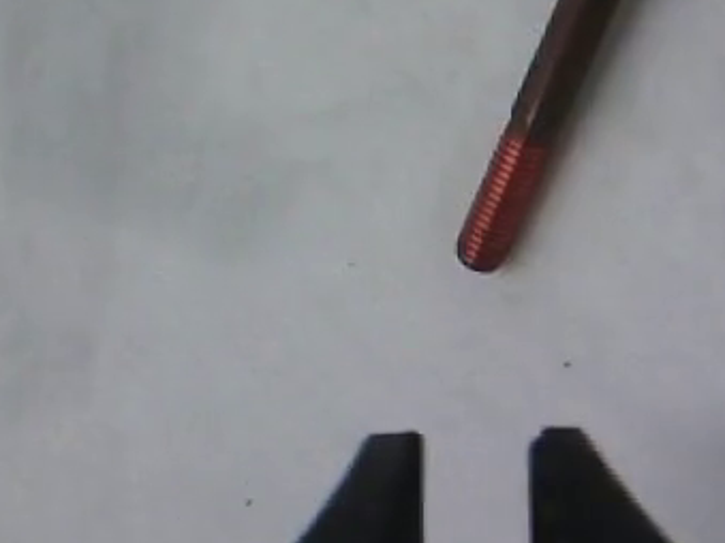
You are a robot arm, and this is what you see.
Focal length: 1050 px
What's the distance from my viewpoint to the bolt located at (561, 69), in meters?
Around 0.173 m
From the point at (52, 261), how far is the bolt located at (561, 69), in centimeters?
Around 13.3 cm
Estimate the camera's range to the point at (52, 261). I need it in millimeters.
Around 250 mm
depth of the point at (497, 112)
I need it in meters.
Around 0.188 m
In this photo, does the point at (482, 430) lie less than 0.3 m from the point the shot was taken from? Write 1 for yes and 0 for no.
1
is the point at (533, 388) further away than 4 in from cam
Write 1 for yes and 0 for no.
1
